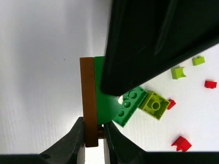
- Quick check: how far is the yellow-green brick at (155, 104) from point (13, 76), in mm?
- 205mm
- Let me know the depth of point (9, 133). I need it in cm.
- 24.4cm
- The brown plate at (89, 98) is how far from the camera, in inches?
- 4.9in
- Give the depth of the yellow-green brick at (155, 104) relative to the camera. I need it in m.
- 0.274m
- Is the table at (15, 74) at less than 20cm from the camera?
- no
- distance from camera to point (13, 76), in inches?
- 9.5in
